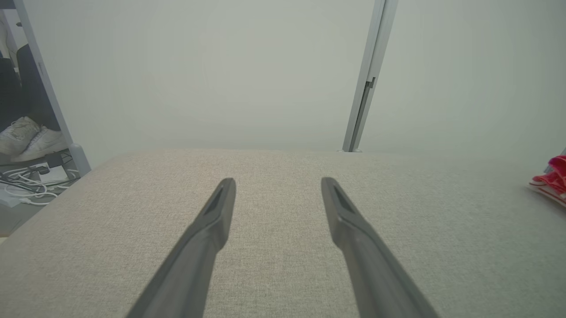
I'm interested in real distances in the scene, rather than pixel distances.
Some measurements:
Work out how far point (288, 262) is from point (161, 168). Around 298 mm.
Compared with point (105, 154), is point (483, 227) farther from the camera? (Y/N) N.
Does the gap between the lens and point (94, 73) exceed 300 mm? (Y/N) Y.
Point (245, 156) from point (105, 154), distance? Around 651 mm.
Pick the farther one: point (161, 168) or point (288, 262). Point (161, 168).
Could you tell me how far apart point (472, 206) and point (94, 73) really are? Around 994 mm.
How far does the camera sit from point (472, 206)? Around 345 mm.
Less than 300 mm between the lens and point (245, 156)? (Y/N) N.
